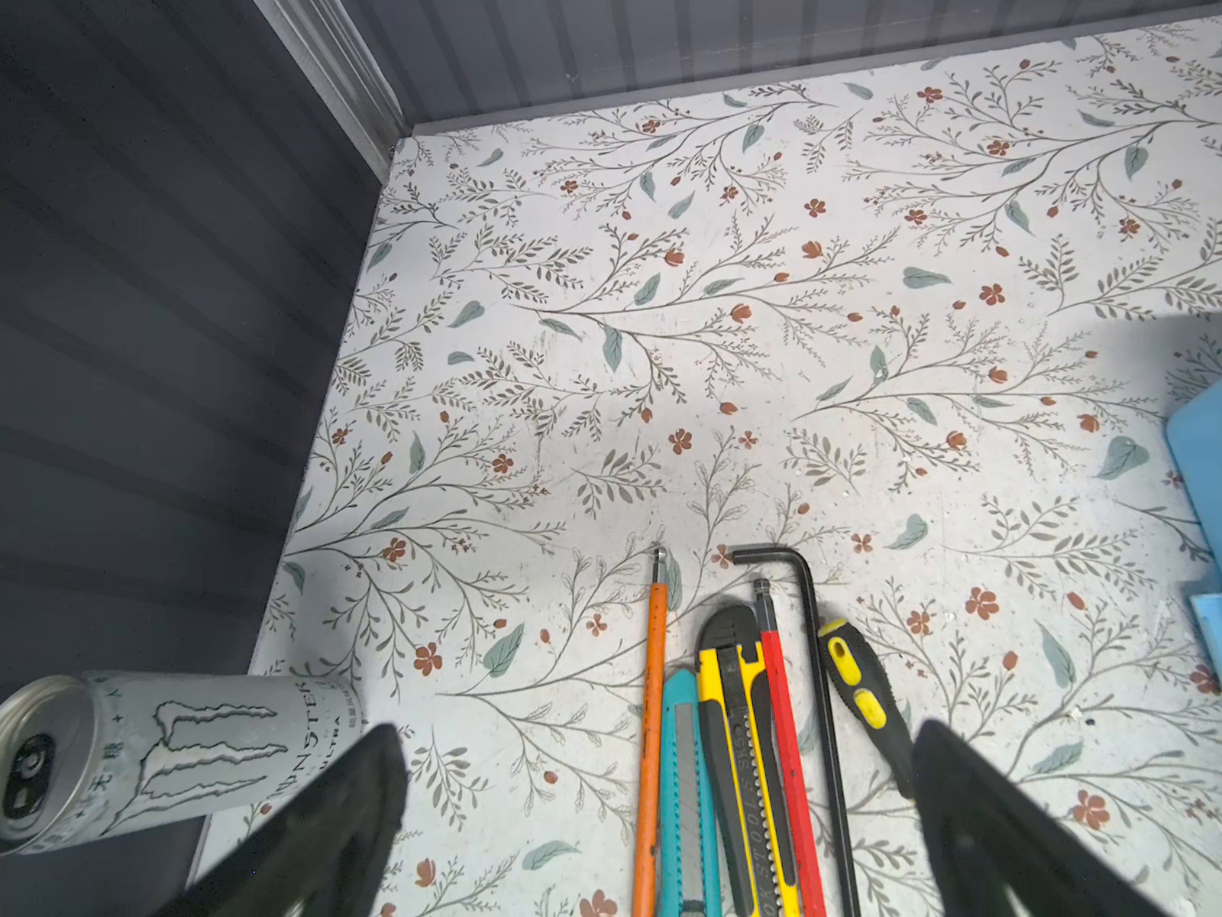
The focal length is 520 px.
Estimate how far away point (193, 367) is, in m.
0.358
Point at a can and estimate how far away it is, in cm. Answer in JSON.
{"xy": [107, 753], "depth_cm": 18.6}
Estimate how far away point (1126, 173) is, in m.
0.375
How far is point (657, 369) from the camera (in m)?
0.376
